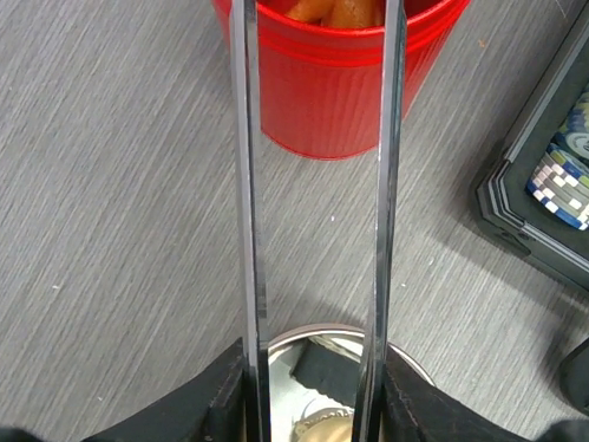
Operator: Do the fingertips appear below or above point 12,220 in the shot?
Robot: below
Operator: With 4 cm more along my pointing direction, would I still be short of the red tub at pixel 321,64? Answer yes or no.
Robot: yes
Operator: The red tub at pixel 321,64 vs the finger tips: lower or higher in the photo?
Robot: higher
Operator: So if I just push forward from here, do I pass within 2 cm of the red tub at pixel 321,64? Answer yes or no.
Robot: no
